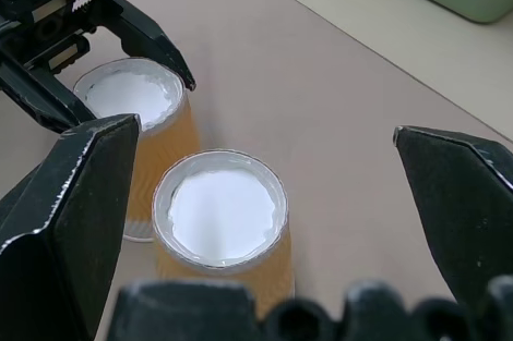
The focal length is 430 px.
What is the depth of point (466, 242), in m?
0.075
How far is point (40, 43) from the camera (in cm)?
22.5
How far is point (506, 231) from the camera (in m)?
0.066
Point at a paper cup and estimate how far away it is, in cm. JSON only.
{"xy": [219, 202], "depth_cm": 17.0}
